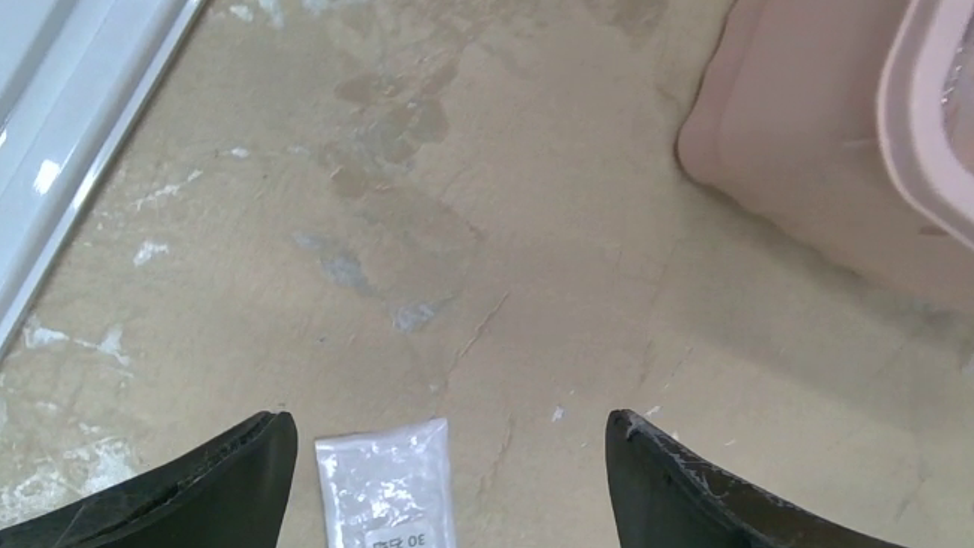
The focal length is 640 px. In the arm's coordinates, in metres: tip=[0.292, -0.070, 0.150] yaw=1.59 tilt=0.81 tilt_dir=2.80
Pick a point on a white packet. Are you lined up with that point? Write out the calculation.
White packet: pixel (381, 468)
Where the gripper would land, going straight down: (353, 349)
Offset right in the image ~ 0.011 m
Offset up in the image ~ -0.053 m
Image right, in the arm's axes = (cos(yaw), sin(yaw)) = (cos(1.59), sin(1.59)) = (-0.019, 1.000)
Image up, in the arm's axes = (-sin(yaw), cos(yaw)) = (-1.000, -0.019)
Move = offset right * image right + offset up * image up = 0.011 * (-0.019, 1.000) + (-0.053) * (-1.000, -0.019) = (0.053, 0.012) m
New position = tip + move = (0.292, -0.070) + (0.053, 0.012) = (0.345, -0.058) m
Distance to move = sqrt(0.053**2 + 0.012**2) = 0.054 m
Lined up (within 0.02 m)? 0.054 >= 0.02, so no
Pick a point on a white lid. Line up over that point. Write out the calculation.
White lid: pixel (3, 48)
Where the gripper would land, going straight down: (353, 349)
Offset right in the image ~ -0.117 m
Offset up in the image ~ 0.108 m
Image right, in the arm's axes = (cos(yaw), sin(yaw)) = (cos(1.59), sin(1.59)) = (-0.019, 1.000)
Image up, in the arm's axes = (-sin(yaw), cos(yaw)) = (-1.000, -0.019)
Move = offset right * image right + offset up * image up = -0.117 * (-0.019, 1.000) + 0.108 * (-1.000, -0.019) = (-0.106, -0.119) m
New position = tip + move = (0.292, -0.070) + (-0.106, -0.119) = (0.186, -0.189) m
Distance to move = sqrt((-0.106)**2 + (-0.119)**2) = 0.159 m
Lined up before moving (within 0.02 m)? 0.159 >= 0.02, so no
